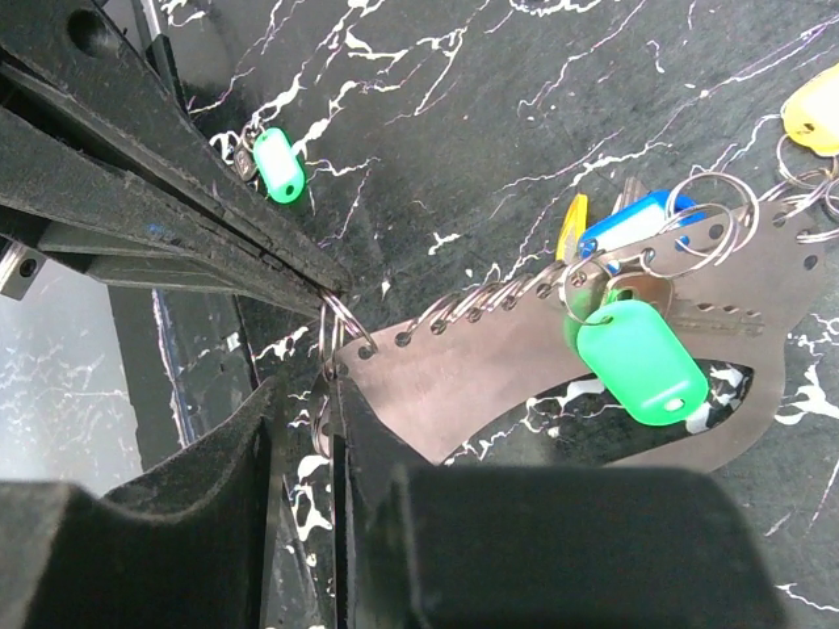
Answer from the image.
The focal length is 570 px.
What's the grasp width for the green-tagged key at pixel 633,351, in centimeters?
2.2 cm

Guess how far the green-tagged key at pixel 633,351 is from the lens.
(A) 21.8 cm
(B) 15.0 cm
B

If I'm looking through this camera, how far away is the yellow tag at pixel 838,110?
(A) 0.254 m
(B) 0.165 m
B

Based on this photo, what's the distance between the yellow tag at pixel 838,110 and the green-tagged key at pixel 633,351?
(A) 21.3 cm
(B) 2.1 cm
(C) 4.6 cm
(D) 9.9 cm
D

